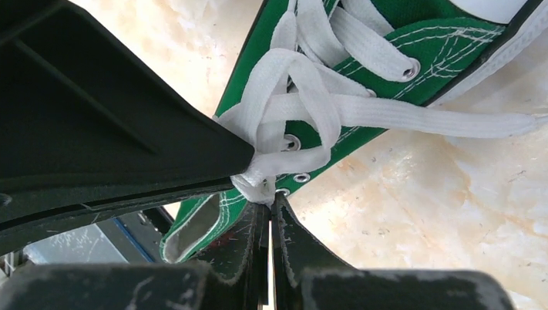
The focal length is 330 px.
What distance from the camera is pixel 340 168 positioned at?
0.203m

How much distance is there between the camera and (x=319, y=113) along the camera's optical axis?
0.112m

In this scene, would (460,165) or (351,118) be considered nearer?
(351,118)

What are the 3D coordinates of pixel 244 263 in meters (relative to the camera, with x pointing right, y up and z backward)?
(-0.006, -0.024, -0.073)

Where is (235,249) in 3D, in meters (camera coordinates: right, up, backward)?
(-0.010, -0.024, -0.084)

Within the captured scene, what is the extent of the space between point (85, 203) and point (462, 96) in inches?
6.10

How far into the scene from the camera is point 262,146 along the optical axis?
12.7cm

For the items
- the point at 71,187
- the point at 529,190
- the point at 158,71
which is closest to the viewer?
the point at 71,187

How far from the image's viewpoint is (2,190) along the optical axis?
7.7cm

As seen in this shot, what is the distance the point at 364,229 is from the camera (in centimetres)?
21.5

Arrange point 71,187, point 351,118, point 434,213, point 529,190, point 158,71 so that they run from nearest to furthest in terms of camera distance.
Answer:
point 71,187 → point 351,118 → point 529,190 → point 434,213 → point 158,71

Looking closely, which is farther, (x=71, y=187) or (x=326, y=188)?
(x=326, y=188)

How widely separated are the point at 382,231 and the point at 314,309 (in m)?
0.191

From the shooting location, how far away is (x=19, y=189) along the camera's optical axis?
0.080 metres

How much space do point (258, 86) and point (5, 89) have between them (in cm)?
7.3

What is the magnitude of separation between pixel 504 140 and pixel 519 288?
0.289 ft

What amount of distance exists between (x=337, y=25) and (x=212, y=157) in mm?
64

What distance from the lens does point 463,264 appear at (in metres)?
0.187

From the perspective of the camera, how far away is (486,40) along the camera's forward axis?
10.3 cm

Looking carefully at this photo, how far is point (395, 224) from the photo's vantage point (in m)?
0.200

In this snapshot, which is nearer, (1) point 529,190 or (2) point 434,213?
(1) point 529,190

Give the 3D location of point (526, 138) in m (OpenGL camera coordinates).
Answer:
(0.110, 0.007, -0.142)

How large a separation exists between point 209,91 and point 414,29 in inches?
6.24
